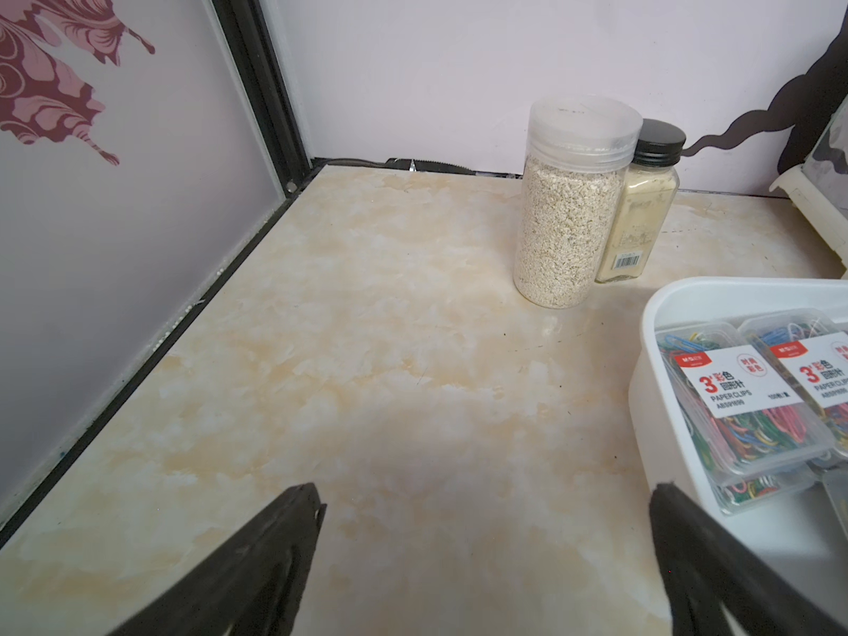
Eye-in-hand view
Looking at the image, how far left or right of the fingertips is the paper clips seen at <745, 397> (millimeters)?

right 120 millimeters

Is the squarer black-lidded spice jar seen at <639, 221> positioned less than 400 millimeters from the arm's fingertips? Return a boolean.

true

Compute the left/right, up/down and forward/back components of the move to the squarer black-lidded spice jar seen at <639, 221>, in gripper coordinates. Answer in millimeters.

right 114 millimeters; up 26 millimeters; forward 185 millimeters

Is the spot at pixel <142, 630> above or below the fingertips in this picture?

below

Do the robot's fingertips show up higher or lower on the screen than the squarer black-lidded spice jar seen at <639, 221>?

lower

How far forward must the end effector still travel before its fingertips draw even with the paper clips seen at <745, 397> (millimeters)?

roughly 62 millimeters

